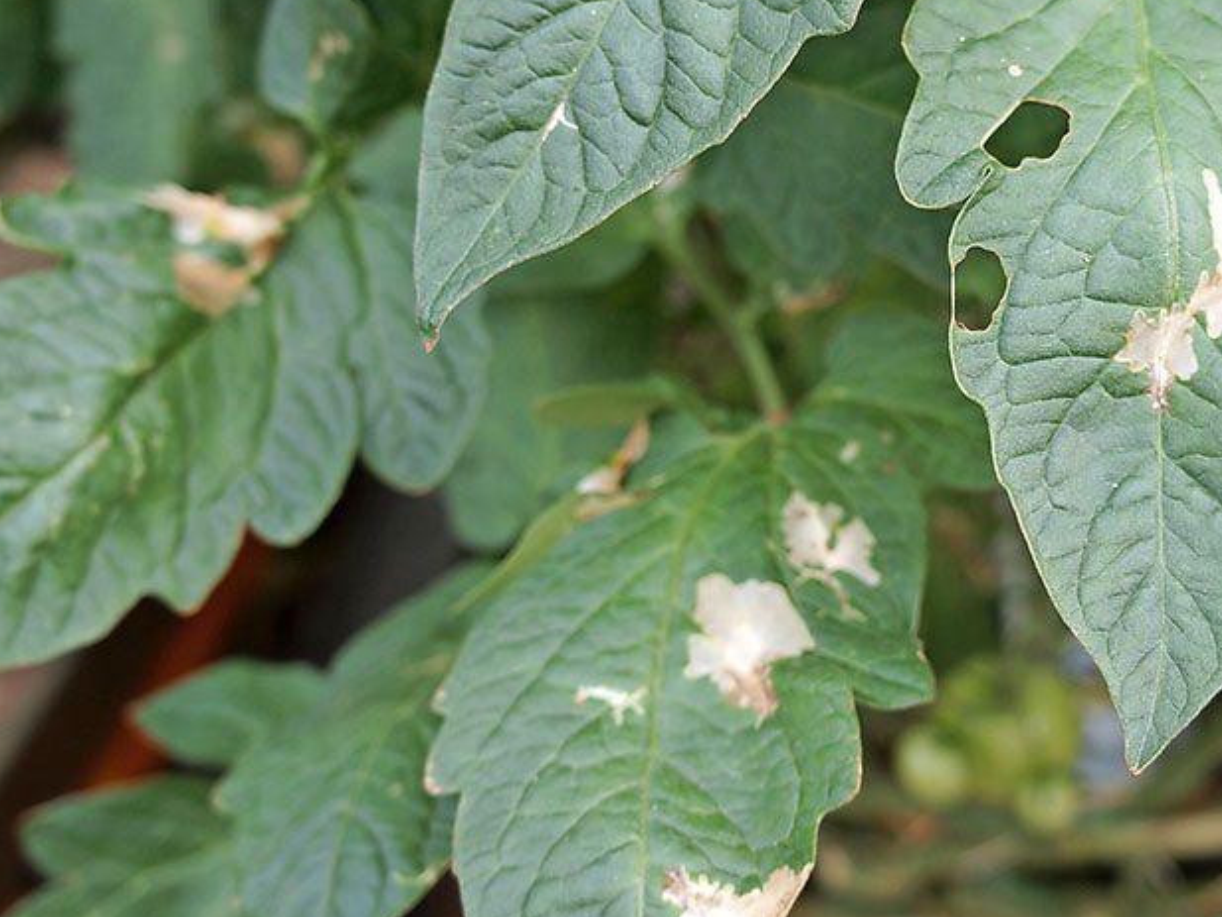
Between the thin green stem at pixel x=721, y=309 and the cluster of green tomatoes at pixel x=997, y=741, the one closer to the camera is the thin green stem.
The distance from the camera to the green leaflet at pixel x=1129, y=230 comes out to twenty-three centimetres.
The nearer to the camera, of the surface at x=563, y=64 and the surface at x=208, y=333, is the surface at x=563, y=64.
The camera is separated from the surface at x=933, y=42 by twenty-three centimetres.
The surface at x=567, y=688 sits twenty-five centimetres from the camera.
The Euclidean distance from the thin green stem at pixel x=721, y=309 to the cluster of green tomatoes at pixel x=997, y=741 measures fourteen centimetres.
The direct distance between the green leaflet at pixel x=1129, y=230 and the surface at x=563, y=64 works out to six centimetres.
